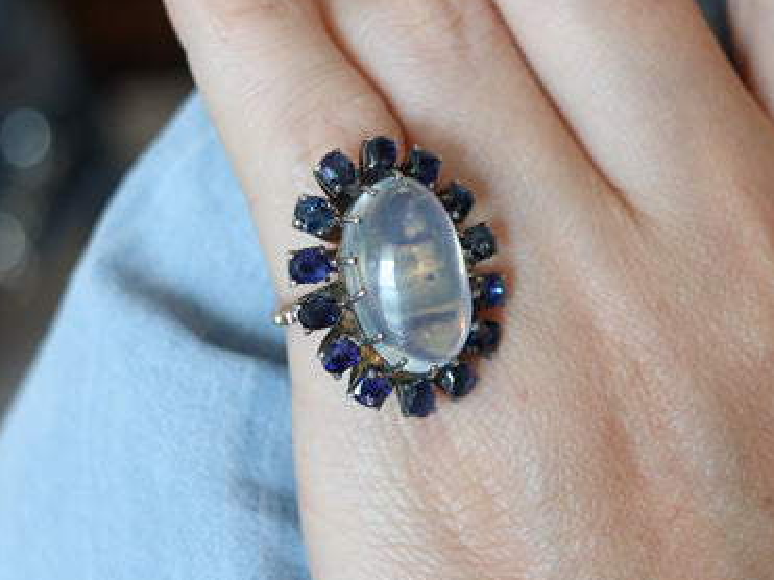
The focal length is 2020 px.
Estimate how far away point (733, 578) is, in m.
0.234
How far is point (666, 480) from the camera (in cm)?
23.2
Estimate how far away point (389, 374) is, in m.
0.228
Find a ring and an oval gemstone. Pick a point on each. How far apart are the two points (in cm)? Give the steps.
Ring: at (395, 278), depth ≈ 23.1 cm
Oval gemstone: at (405, 276), depth ≈ 23.1 cm
Difference in the image plane ≈ 0.1 cm
Depth difference = 23.1 - 23.1 = 0.0 cm
Total distance = √(difference in the image plane² + depth difference²) = √(0.1² + 0.0²) = 0.1 cm
